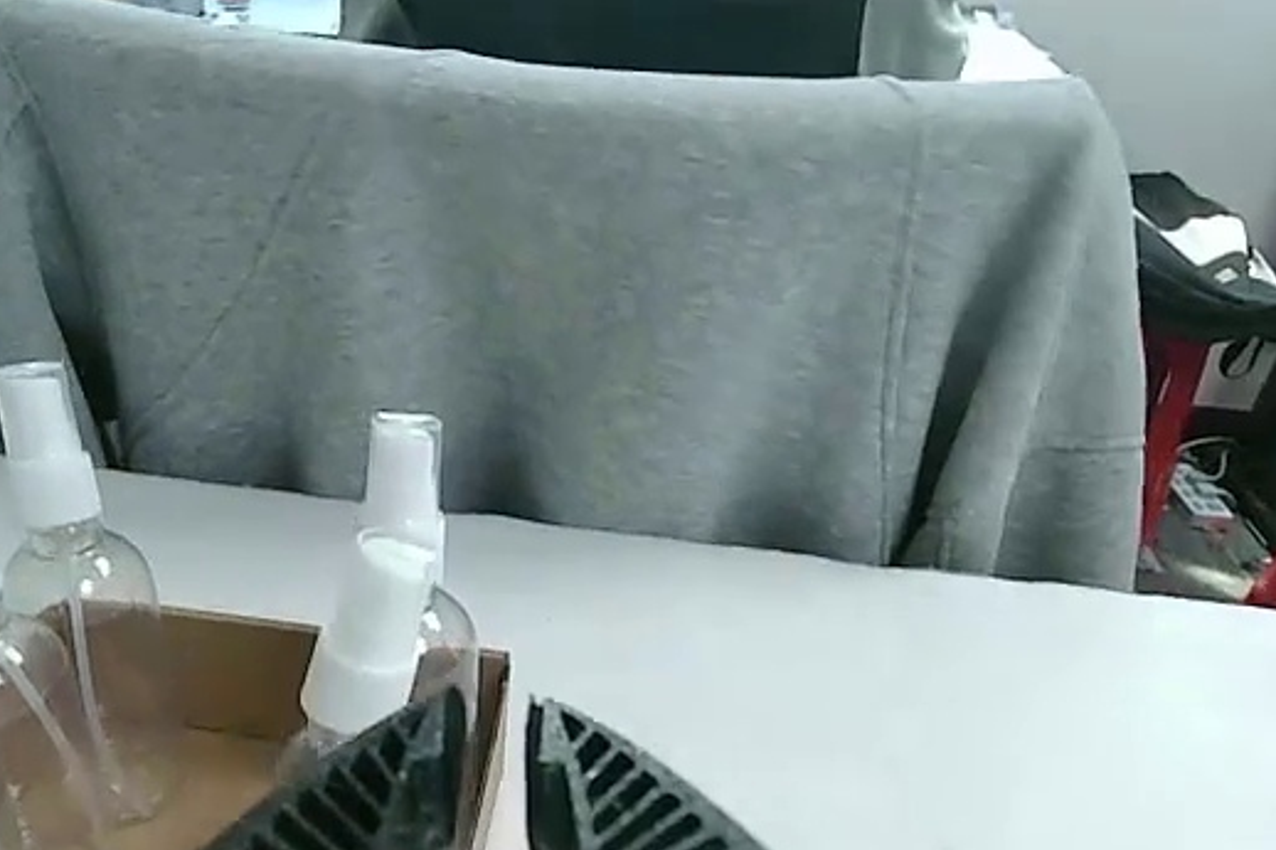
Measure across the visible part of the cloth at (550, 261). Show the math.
Physical span: about 19.6 cm
Edge pixels: (527, 516), (568, 70)
Span in pixels = sqrt((568 - 527)^2 + (516 - 70)^2) = 448 px
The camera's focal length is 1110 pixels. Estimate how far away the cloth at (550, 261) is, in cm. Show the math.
Distance = focal length * physical span / span in pixels = 1110 * 19.6 / 448 = 48.6 cm
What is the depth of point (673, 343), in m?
0.466
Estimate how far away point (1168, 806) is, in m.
0.400
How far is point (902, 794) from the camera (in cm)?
39.5
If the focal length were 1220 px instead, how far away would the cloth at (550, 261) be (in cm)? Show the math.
Distance = focal length * physical span / span in pixels = 1220 * 19.6 / 448 = 53.4 cm
